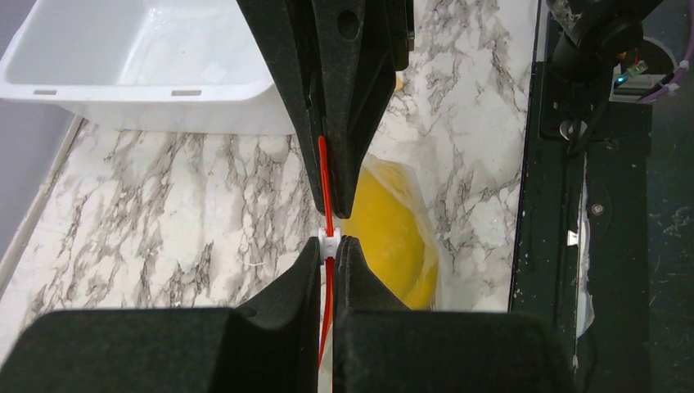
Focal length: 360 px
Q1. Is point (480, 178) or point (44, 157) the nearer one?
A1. point (480, 178)

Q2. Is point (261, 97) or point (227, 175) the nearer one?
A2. point (261, 97)

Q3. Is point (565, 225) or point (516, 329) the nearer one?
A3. point (516, 329)

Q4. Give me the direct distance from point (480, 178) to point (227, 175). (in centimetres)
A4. 34.4 cm

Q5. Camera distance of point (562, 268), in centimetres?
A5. 37.5 cm

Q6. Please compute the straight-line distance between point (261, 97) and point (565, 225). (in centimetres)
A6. 35.4 cm

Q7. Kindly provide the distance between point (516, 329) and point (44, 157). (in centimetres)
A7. 78.5 cm

